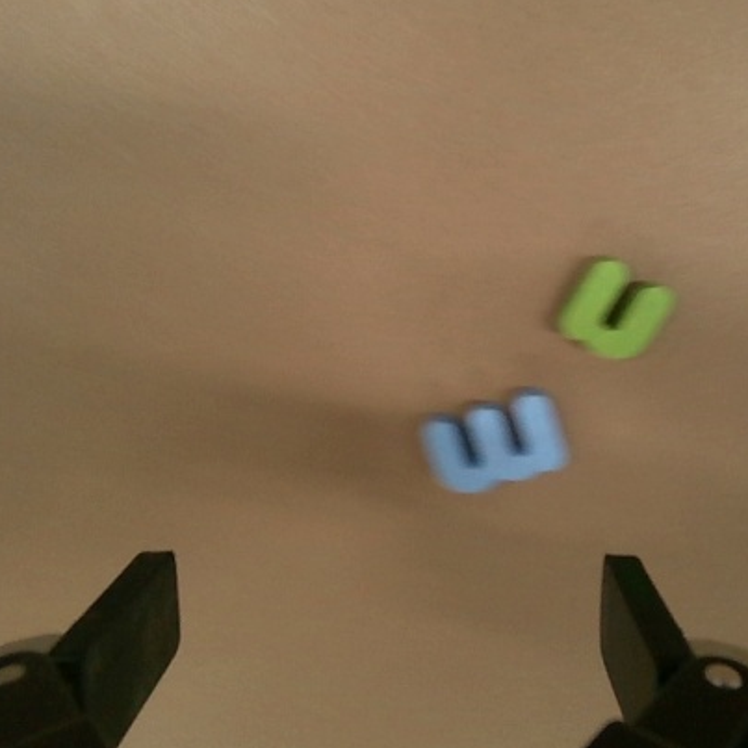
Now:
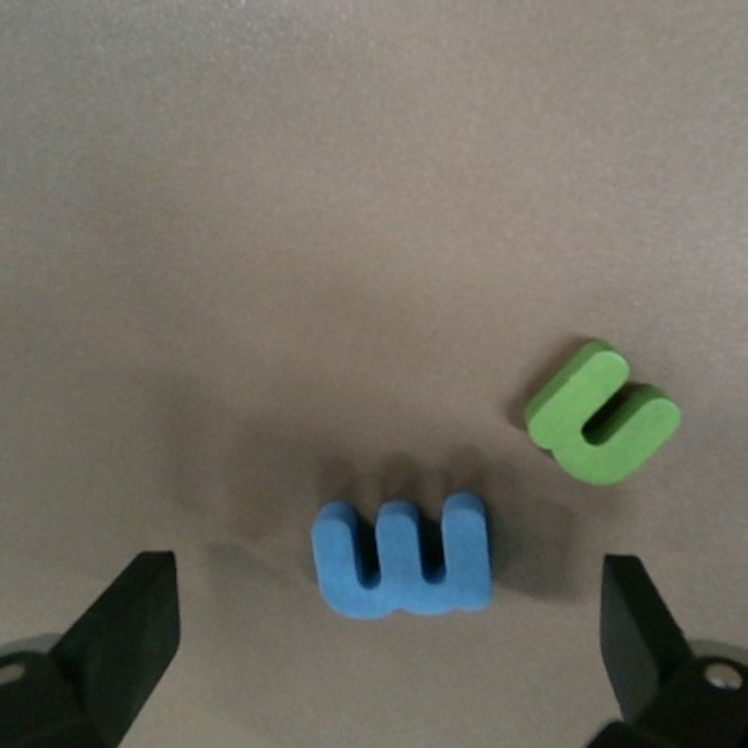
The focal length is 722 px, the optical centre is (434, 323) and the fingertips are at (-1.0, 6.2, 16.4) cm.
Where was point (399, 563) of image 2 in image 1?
[493, 446]
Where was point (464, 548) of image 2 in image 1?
[540, 425]
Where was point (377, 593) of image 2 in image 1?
[481, 470]
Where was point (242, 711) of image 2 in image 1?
[397, 581]
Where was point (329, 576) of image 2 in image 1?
[441, 466]
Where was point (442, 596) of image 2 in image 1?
[533, 463]
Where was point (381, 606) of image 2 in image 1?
[487, 479]
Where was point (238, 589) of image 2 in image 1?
[372, 490]
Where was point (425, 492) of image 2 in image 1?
[498, 391]
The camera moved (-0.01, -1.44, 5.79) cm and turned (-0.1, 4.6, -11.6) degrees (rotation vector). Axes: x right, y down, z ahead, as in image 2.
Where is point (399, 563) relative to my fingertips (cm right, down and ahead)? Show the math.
In image 1: (493, 446)
Lens distortion: small
Corrected for the turn = (493, 446) rotated by (0.1, -4.6, 11.6) degrees = (410, 448)
Parallax in y = 448 − 563 = -115 px
Pixels from centre = 448 − 323 = 125 px
Depth = (focal length × move down − pixels from centre × move ahead) ÷ parallax = (722 × (-1.44) − 125 × 5.79) ÷ (-115) = (-1039.68 − 723.75) ÷ (-115) = -1763.43 ÷ (-115) = 15.3 cm
Right of the camera = (x − centre x) × depth ÷ focal length = (399 − 434) × 15.3 ÷ 722 = -0.7 cm
Down from the camera = (y − centre y) × depth ÷ focal length = (563 − 323) × 15.3 ÷ 722 = 5.1 cm
Offset = (right, down, depth) − fingertips = (-0.7, 5.1, 15.3) − (-1.0, 6.2, 16.4) = (0.3, -1.1, -1.1) cm
If I closed now, would that point be between the fingertips? maybe
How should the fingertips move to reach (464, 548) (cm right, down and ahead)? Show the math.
In image 1: (540, 425)
Lens distortion: small
Corrected for the turn = (540, 425) rotated by (0.1, -4.6, 11.6) degrees = (459, 436)
Parallax in y = 436 − 548 = -112 px
Pixels from centre = 436 − 323 = 113 px
Depth = (focal length × move down − pixels from centre × move ahead) ÷ parallax = (722 × (-1.44) − 113 × 5.79) ÷ (-112) = (-1039.68 − 654.27) ÷ (-112) = -1693.95 ÷ (-112) = 15.1 cm
Right of the camera = (x − centre x) × depth ÷ focal length = (464 − 434) × 15.1 ÷ 722 = 0.6 cm
Down from the camera = (y − centre y) × depth ÷ focal length = (548 − 323) × 15.1 ÷ 722 = 4.7 cm
Offset = (right, down, depth) − fingertips = (0.6, 4.7, 15.1) − (-1.0, 6.2, 16.4) = (1.6, -1.5, -1.3) cm
If I closed now, would that point be between the fingertips? maybe
